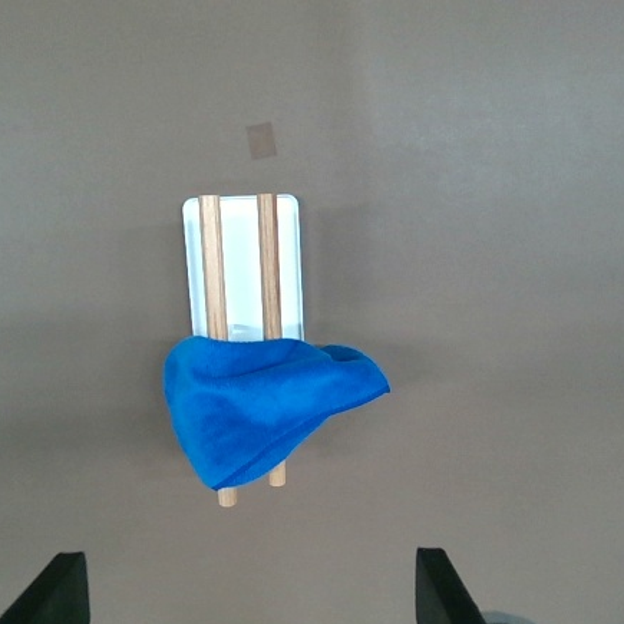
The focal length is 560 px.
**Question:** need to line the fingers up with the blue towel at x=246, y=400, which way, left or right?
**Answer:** left

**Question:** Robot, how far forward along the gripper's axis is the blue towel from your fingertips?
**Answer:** 24.7 centimetres

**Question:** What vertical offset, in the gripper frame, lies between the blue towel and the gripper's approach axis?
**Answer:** up: 0.3 centimetres

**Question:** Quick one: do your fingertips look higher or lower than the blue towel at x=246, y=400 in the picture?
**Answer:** lower

